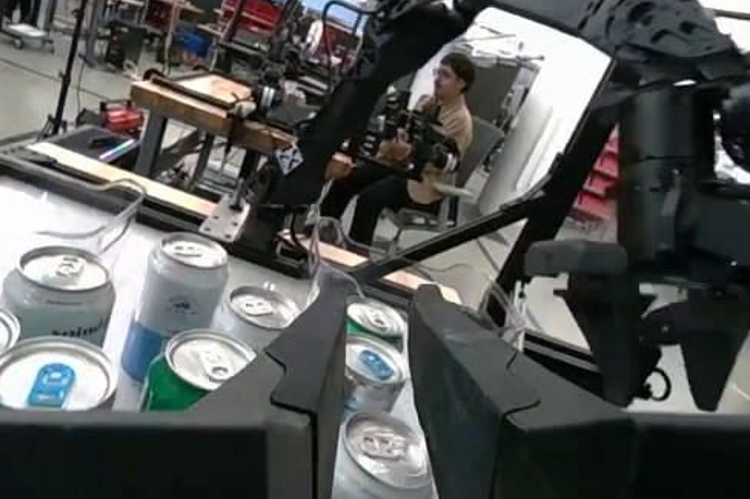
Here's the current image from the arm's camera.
The green Sprite can located at [374, 320] closer than 180 mm to the fingertips? Answer yes or no.
Answer:
no
What distance along the pointing axis separates the jaws from the pale can located at [381, 458]?
Answer:
approximately 113 mm
How far does the TCP still need to travel forward to reach the level of the silver-topped can located at [60, 294]?
Answer:
approximately 171 mm
Work out how far left or right the pale can located at [381, 458] is from the claw.
Answer:
15 mm right
Please say if the silver-topped can located at [60, 294] is on the left or right of the tool.
Answer:
left
